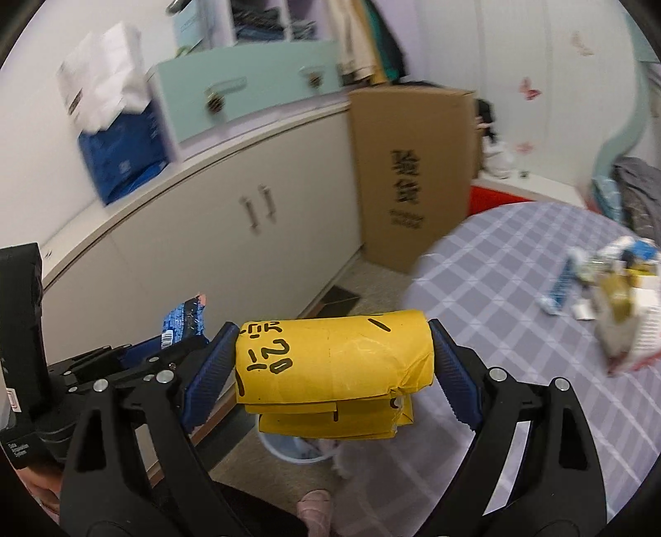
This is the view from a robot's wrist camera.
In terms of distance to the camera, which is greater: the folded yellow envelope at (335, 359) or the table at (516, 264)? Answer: the table
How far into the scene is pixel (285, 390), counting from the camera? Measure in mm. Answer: Somewhere near 86 millimeters.
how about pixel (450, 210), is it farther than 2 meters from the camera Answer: no
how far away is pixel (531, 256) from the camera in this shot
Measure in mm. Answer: Around 223 millimeters.
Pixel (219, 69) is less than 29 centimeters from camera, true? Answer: no
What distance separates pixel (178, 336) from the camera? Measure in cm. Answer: Roughly 16.0 centimeters.
